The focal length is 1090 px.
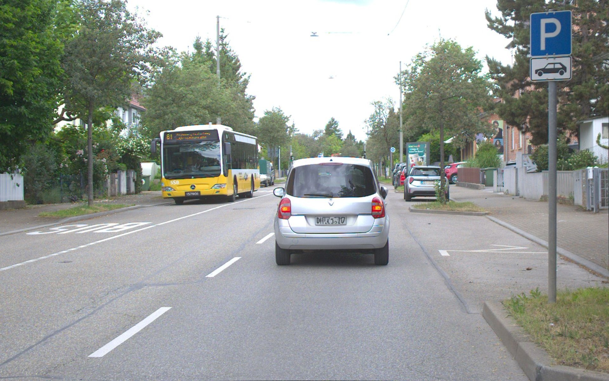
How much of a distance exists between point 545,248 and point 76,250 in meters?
8.17

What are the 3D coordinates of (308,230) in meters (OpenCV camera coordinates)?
(0.09, 0.59, 14.85)

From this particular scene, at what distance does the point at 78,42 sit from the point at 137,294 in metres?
23.6

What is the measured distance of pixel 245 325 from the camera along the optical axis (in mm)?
10019

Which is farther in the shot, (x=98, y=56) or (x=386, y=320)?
(x=98, y=56)

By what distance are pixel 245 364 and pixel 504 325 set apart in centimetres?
271

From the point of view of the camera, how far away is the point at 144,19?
35.7 metres

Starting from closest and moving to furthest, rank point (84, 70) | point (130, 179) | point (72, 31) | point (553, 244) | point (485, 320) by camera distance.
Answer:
point (485, 320)
point (553, 244)
point (84, 70)
point (72, 31)
point (130, 179)

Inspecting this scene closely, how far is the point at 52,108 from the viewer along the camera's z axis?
3112cm

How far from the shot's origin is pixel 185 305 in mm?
11510

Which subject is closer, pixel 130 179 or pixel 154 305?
pixel 154 305

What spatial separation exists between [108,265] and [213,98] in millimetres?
34389

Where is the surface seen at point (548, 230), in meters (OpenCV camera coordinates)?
(5.17, 0.91, 22.88)

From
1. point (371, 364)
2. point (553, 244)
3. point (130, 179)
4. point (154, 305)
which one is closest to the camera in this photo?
point (371, 364)

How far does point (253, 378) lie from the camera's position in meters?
7.79

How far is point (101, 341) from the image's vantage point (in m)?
9.33

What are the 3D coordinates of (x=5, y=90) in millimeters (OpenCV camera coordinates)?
(-9080, -2912, 33214)

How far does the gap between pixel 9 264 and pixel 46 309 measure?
5.57m

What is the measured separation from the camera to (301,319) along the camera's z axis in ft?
34.0

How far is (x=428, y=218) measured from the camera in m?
27.6

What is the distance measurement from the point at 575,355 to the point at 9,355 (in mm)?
4344

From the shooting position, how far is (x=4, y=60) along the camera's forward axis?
98.6ft
